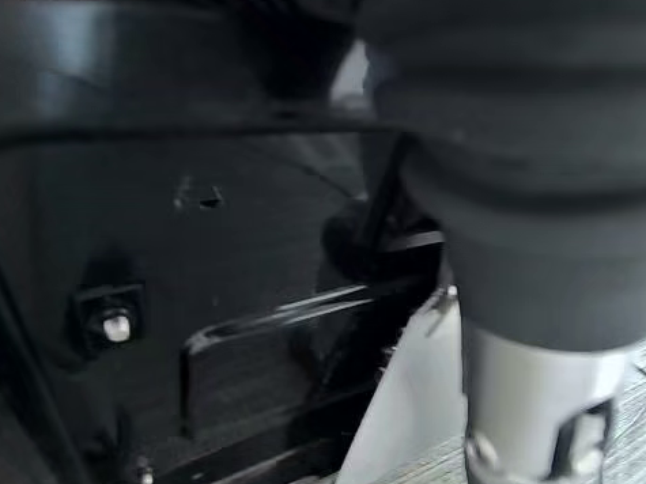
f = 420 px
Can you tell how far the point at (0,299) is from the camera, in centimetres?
11.0 centimetres
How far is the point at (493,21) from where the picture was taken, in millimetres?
64 millimetres
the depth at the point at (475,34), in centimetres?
6.5 centimetres
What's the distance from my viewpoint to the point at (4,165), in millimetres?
79 millimetres
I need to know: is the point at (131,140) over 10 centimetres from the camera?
no
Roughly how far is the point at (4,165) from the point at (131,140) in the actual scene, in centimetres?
2.2 centimetres
